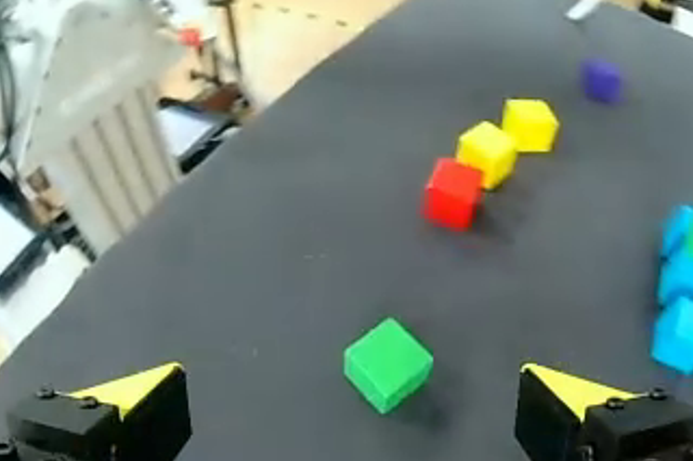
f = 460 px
[request] In this frame rotated by 180 degrees, is the blue cube at (689,325) to the right or left of the yellow cube at (488,150)?
[reply] left
[request] Reading the picture as a north-up map, is the yellow cube at (488,150) further north than the blue cube at (689,325)?
[reply] yes
[request] Which is nearer the right edge of the frame, the blue cube at (689,325) or the red cube at (453,185)?
[reply] the blue cube
[request] Which side of the photo is the red cube at (453,185) not on, right or left?
[reply] left
